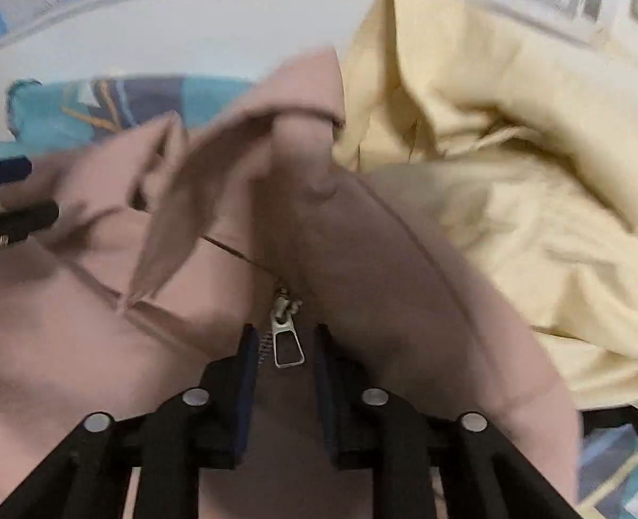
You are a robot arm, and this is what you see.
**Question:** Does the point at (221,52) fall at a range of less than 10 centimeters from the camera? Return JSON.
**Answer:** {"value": false}

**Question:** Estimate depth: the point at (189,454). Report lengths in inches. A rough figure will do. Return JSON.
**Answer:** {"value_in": 2}

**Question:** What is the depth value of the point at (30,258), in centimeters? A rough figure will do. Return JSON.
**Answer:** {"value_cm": 14}

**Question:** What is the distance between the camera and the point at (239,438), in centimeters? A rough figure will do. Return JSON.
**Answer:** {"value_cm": 7}

